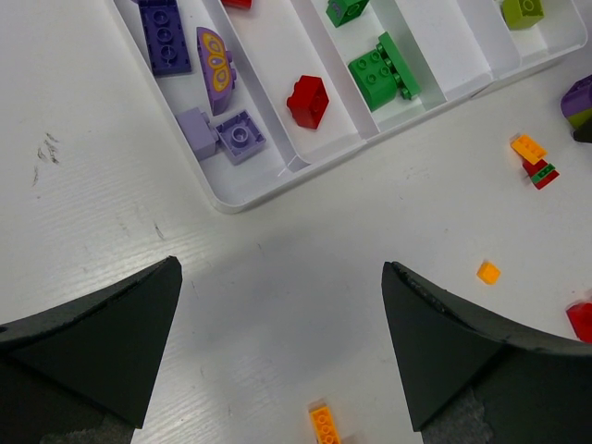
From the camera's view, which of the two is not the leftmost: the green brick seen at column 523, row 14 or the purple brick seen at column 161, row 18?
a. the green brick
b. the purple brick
a.
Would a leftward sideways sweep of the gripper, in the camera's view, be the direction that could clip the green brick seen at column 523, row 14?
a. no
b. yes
a.
